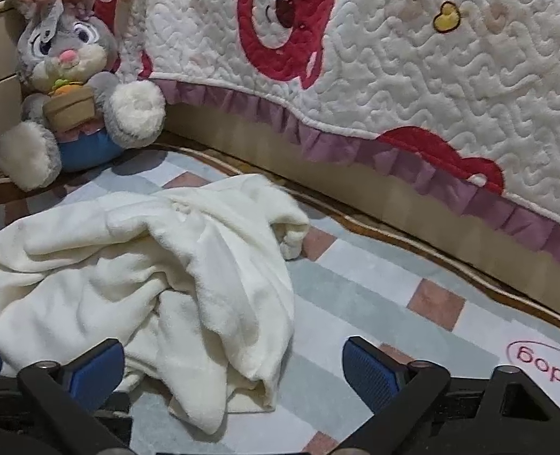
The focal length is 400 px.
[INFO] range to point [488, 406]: 7 cm
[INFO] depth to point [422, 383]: 8 cm
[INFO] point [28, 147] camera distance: 46 cm
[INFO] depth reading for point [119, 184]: 58 cm
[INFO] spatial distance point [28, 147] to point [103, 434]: 53 cm
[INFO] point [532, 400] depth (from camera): 7 cm
